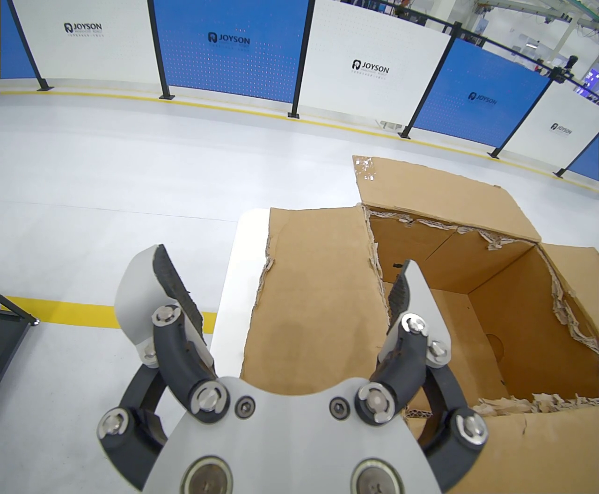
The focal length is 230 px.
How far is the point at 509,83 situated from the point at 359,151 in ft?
6.427

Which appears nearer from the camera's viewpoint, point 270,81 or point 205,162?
point 205,162

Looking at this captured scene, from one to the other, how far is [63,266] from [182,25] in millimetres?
2350

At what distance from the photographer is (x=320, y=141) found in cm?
227.0

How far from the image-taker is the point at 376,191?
31.1 centimetres

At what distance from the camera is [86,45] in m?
1.901

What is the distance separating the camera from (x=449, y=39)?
6.536 ft

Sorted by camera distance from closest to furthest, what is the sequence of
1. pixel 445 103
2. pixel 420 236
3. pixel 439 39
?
pixel 420 236 → pixel 439 39 → pixel 445 103

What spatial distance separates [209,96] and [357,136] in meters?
1.700

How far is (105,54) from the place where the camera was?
6.522 feet

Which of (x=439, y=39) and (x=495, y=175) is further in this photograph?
(x=495, y=175)

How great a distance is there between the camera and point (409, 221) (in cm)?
31.0

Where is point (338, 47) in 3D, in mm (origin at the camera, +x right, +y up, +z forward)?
(472, 1999, 2078)

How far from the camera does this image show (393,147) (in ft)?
8.298

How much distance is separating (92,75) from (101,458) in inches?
127.58

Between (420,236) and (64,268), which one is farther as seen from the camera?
(64,268)

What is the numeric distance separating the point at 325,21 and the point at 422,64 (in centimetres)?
108.4

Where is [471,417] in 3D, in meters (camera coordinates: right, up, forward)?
(0.066, -0.060, 0.075)

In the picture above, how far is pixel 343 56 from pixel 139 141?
2.077 m

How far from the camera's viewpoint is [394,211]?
299 millimetres

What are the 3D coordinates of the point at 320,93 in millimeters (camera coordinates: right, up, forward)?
(335, 1740, 2392)

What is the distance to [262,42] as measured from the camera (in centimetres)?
204.1

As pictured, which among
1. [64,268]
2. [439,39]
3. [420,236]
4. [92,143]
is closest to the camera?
[420,236]
